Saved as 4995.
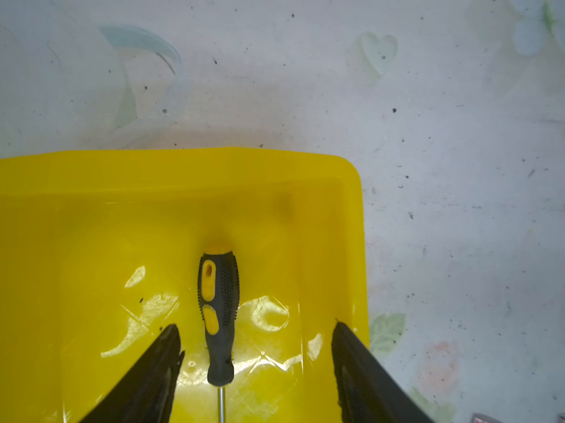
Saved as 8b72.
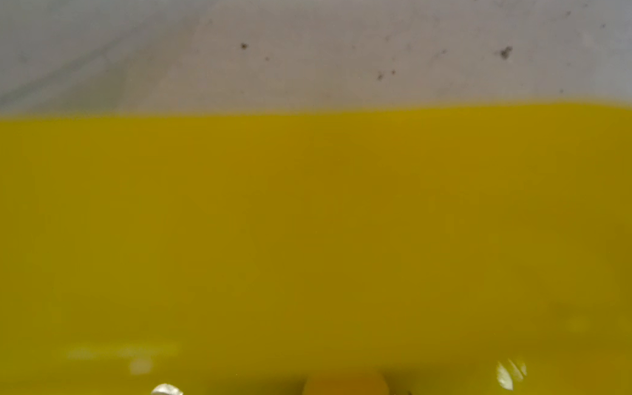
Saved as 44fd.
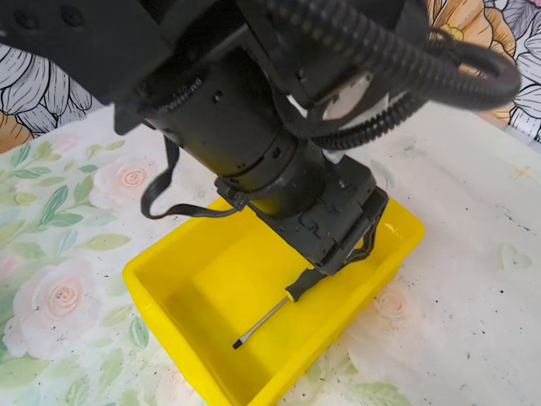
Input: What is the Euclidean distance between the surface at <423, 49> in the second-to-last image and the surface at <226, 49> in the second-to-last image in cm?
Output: That's roughly 4.6 centimetres.
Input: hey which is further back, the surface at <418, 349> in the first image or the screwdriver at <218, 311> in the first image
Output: I think the surface at <418, 349> in the first image.
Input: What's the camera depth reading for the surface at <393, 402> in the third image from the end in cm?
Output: 6.4 centimetres, roughly.
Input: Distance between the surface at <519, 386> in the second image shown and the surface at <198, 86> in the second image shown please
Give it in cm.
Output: It comes to 10.4 centimetres.
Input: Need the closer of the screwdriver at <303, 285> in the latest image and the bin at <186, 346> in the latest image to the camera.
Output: The bin.
